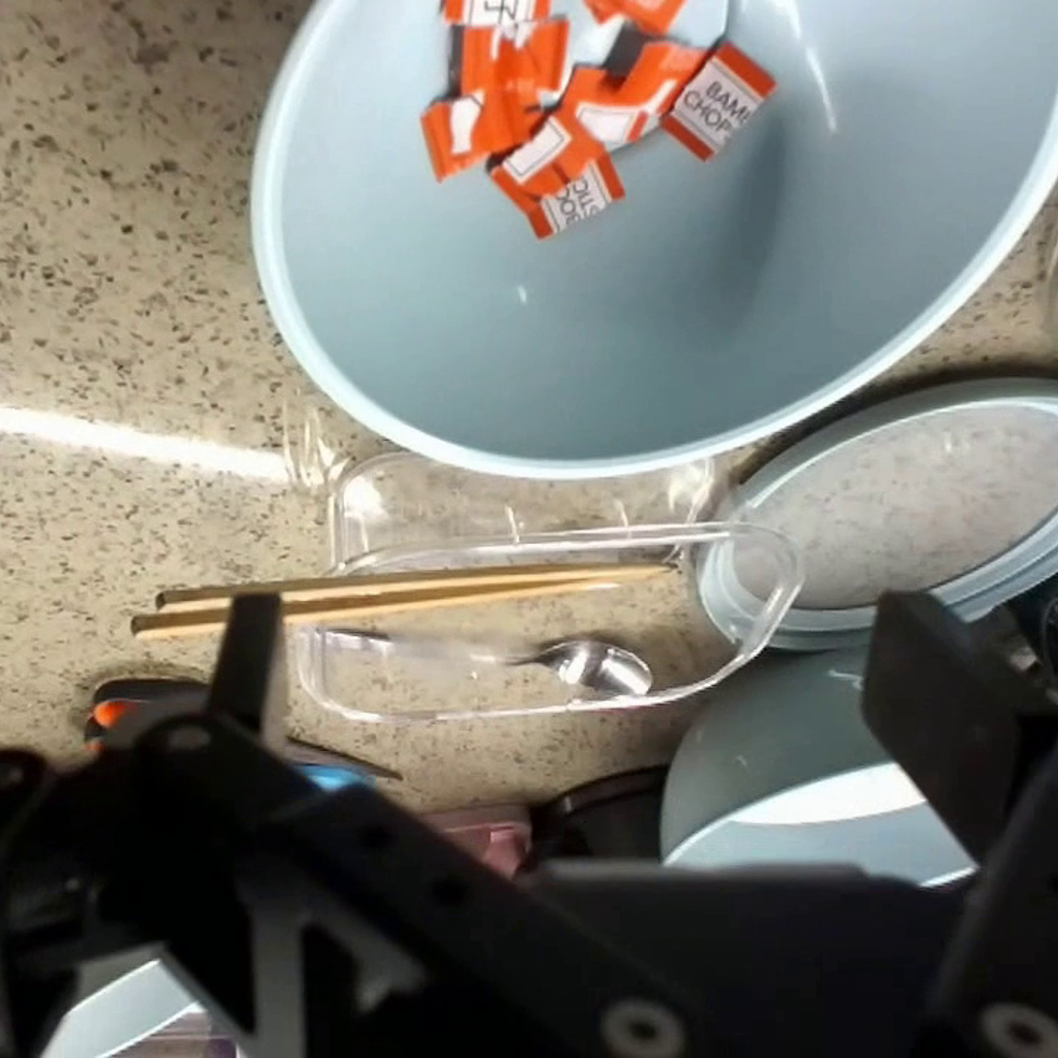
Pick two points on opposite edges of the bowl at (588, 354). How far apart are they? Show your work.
Physical size: about 18.7 cm
Opposite edges: (253, 238), (1017, 238)
Apparent size = 1017 - 253 = 764 px
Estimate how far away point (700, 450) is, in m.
0.319
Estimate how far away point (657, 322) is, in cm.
34.3
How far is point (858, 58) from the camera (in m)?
0.291
